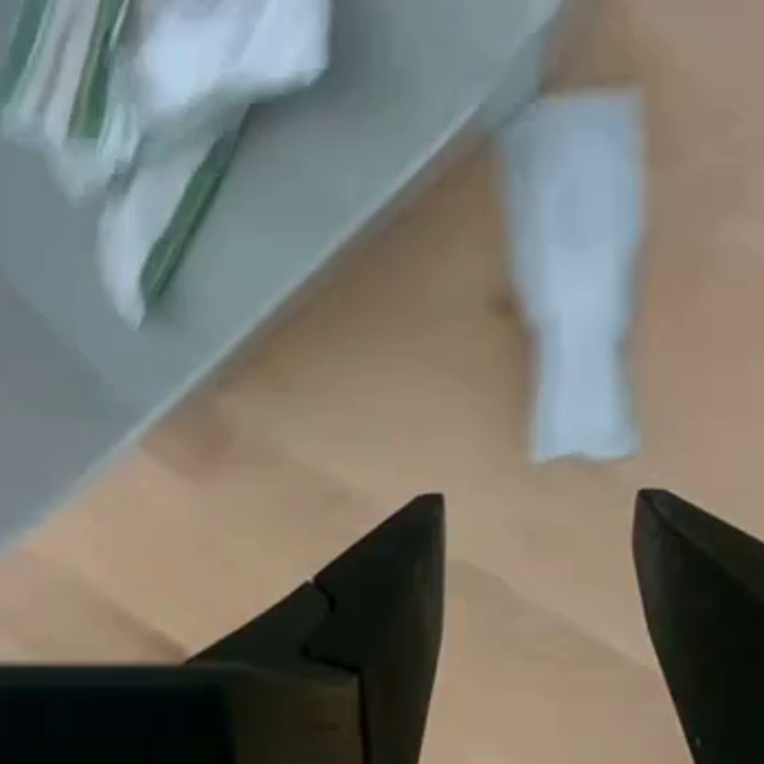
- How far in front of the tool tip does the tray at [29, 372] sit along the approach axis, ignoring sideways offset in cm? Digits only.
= 9.5
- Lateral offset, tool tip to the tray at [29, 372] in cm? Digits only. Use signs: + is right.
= -13.5
